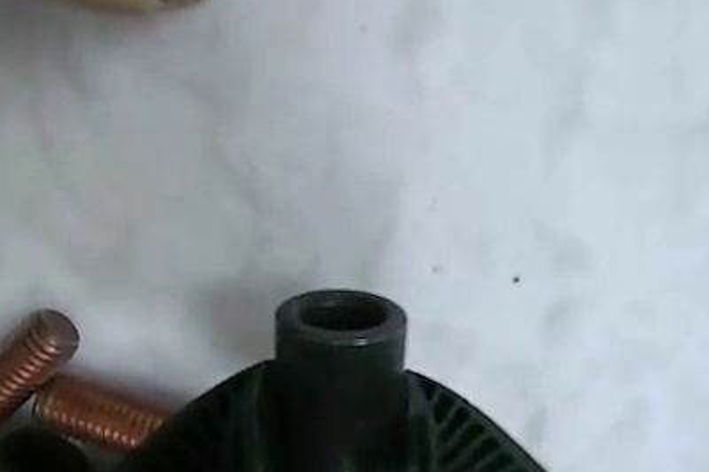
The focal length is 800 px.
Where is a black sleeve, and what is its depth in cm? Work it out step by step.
Pixel: (339, 419)
Opposite edges: (261, 422), (401, 422)
Size in the image = 401 - 261 = 140 px
Actual size ≈ 2.1 cm
Depth = focal length * actual size / size in the image = 800 * 2.1 / 140 = 12.0 cm
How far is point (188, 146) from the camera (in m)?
0.12
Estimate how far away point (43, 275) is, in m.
0.13
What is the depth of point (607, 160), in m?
0.12
